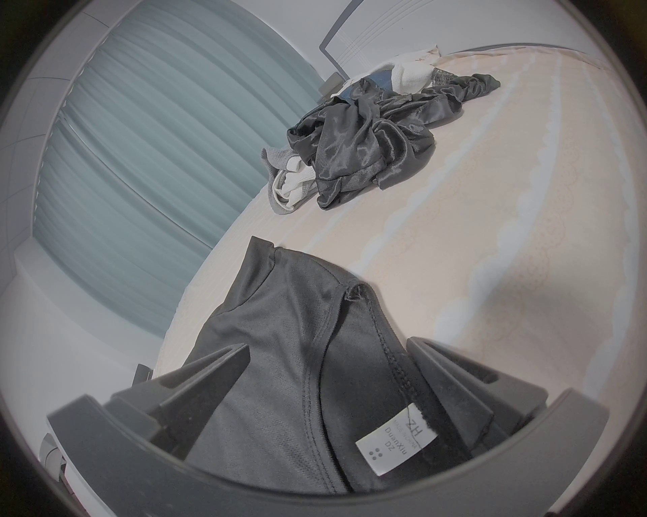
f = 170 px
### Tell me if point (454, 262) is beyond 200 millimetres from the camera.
No.

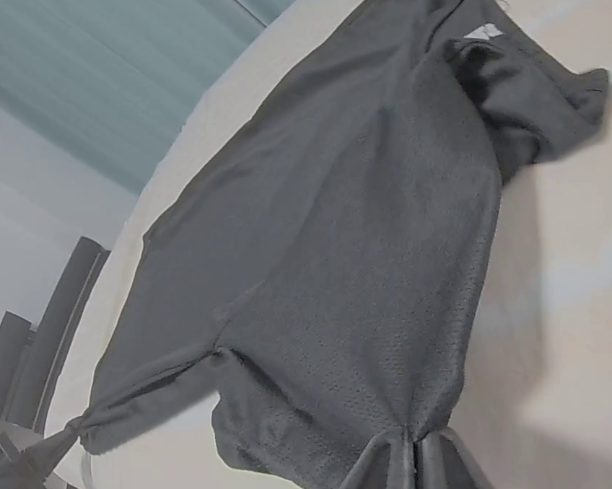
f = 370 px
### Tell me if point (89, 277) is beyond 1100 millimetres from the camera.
Yes.

